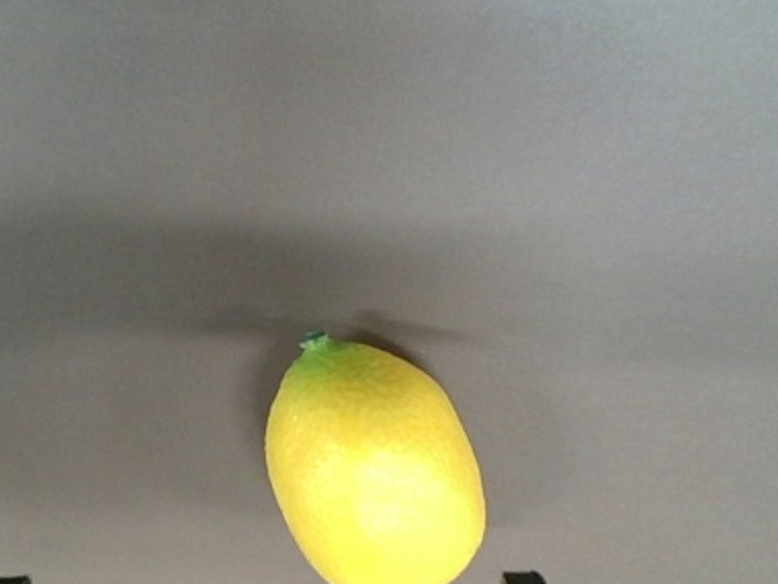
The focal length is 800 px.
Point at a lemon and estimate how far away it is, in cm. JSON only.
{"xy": [373, 476], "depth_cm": 21.6}
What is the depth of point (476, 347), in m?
0.26
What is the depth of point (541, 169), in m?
0.23
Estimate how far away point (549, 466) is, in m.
0.27
